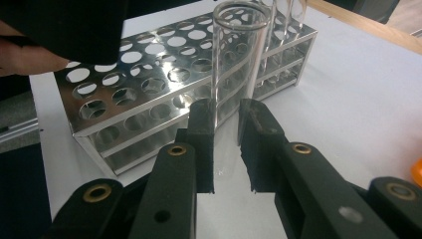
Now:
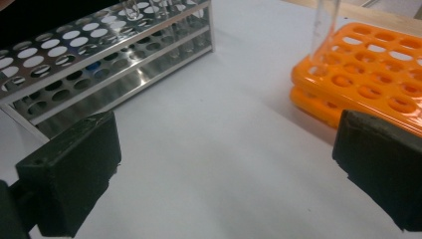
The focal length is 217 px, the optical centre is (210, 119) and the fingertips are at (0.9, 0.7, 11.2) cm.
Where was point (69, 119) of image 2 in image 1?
[134, 153]
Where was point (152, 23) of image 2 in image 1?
[247, 51]
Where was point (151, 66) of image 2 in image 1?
[234, 98]
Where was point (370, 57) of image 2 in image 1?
out of view
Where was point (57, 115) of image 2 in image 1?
[125, 148]
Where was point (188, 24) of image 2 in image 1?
[282, 54]
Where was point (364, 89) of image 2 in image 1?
out of view
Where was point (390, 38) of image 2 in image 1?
out of view
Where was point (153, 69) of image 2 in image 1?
[234, 101]
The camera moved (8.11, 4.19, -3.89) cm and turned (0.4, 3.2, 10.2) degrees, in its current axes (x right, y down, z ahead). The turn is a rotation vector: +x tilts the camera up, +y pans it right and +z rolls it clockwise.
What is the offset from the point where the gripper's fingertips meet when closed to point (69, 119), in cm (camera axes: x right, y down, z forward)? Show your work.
Match in image 1: (134, 153)
Lens distortion: small
With the camera's turn undone = (134, 153) rotated by (-0.4, -3.2, -10.2) degrees = (128, 170)
Disparity in x = 128 − 69 = 59 px
Pixels from centre = 128 − 210 = -82 px
Depth = (focal length × move right − pixels from centre × move ahead) / disparity = (217 × 8.11 − (-82) × (-3.89)) / 59 = (1759.87 − 318.98) / 59 = 1440.89 / 59 = 24.4 cm
Right of the camera ≈ -16.1 cm
Down from the camera ≈ 0.1 cm
Offset = (right, down, depth) − fingertips = (-16.1, 0.1, 24.4) − (0.9, 0.7, 11.2) = (-17.0, -0.6, 13.2) cm
Between the fingers? no
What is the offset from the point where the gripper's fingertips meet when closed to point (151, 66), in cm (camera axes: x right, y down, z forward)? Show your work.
Match in image 1: (234, 98)
Lens distortion: small
With the camera's turn undone = (234, 98) rotated by (-0.4, -3.2, -10.2) degrees = (218, 97)
Disparity in x = 218 − 151 = 67 px
Pixels from centre = 218 − 210 = 8 px
Depth = (focal length × move right − pixels from centre × move ahead) / disparity = (217 × 8.11 − 8 × (-3.89)) / 67 = (1759.87 − (-31.12)) / 67 = 1790.99 / 67 = 26.7 cm
Right of the camera = (x − centre x) × depth / focal length = (151 − 210) × 26.7 / 217 = -7.3 cm
Down from the camera = (y − centre y) × depth / focal length = (66 − 119) × 26.7 / 217 = -6.5 cm
Offset = (right, down, depth) − fingertips = (-7.3, -6.5, 26.7) − (0.9, 0.7, 11.2) = (-8.2, -7.2, 15.5) cm
Between the fingers? no
